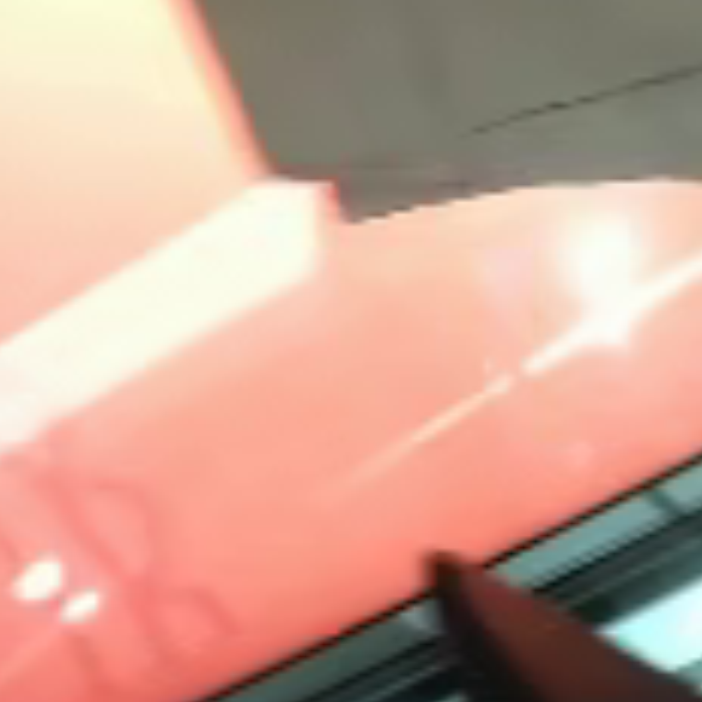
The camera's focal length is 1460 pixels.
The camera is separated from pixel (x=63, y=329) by 13 in.
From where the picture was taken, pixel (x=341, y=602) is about 15 in away.
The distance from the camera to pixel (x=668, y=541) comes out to 15 in.
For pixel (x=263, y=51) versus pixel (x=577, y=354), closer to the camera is pixel (x=263, y=51).
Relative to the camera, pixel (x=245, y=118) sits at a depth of 12 in.
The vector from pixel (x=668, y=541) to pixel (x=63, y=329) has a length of 7 in.
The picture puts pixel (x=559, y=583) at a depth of 15 in.
